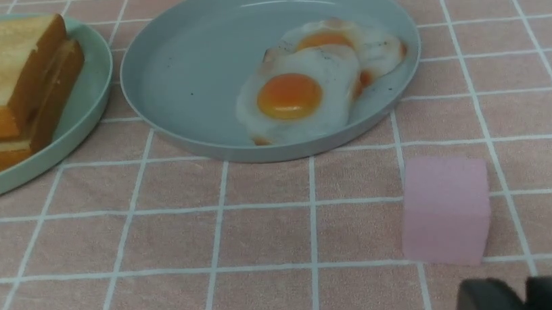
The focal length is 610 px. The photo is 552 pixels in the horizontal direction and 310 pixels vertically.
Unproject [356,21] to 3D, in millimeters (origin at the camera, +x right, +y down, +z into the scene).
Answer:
(64, -107, 494)

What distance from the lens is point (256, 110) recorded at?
412mm

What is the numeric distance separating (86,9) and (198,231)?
0.299m

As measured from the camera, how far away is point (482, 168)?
1.038 feet

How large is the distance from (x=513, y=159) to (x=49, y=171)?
0.959 ft

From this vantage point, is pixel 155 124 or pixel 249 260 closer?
pixel 249 260

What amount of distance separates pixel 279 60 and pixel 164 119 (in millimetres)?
92

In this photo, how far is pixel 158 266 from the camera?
333mm

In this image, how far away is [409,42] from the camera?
457mm

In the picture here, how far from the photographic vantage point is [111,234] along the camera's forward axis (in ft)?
1.153

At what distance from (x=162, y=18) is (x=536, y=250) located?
329 mm

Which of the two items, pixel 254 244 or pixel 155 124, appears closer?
pixel 254 244

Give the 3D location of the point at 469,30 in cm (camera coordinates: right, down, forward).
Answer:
(15.2, -9.9, 49.3)

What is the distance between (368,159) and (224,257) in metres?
0.115

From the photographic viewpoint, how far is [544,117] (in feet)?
1.344

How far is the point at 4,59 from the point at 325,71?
216mm

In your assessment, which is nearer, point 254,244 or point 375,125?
point 254,244

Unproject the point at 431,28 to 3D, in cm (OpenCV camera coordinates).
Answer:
(12.3, -10.1, 49.7)

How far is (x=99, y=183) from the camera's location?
38.3 centimetres

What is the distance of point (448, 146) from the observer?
39.3 centimetres

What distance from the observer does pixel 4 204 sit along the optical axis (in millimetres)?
371
